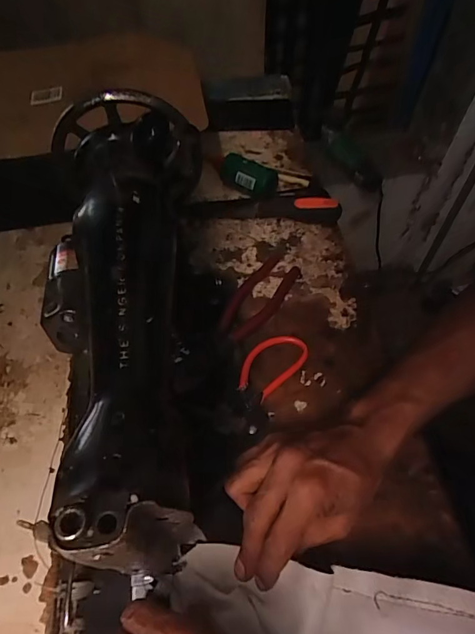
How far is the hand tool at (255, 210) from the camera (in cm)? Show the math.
Edges: (186, 210), (342, 210)
Physical size parallel to the image plane ≈ 20.0 cm
Size in the image = 342 - 186 = 156 px
Focal length ≈ 420 px
Distance = focal length · physical size / size in the image = 420 · 20.0 / 156 = 53.8 cm
